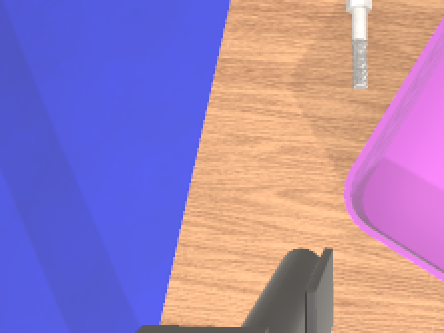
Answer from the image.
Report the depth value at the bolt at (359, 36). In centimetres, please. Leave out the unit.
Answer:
41.8
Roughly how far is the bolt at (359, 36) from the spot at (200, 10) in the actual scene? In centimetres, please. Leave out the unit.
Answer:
14.7
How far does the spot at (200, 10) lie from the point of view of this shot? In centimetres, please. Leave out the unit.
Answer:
49.2
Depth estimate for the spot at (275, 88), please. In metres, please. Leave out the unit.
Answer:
0.454
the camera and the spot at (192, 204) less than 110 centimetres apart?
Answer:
Yes.
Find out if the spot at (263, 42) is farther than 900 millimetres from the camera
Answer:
No.
